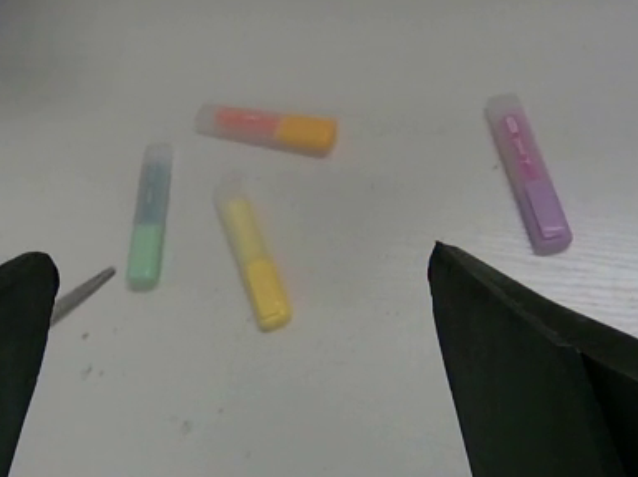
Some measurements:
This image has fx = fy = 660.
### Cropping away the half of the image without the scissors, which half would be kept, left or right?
left

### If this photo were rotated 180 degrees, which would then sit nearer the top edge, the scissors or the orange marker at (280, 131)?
the scissors

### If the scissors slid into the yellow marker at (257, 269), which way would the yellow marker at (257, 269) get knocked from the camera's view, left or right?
right

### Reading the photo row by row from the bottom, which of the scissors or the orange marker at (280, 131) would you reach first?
the scissors

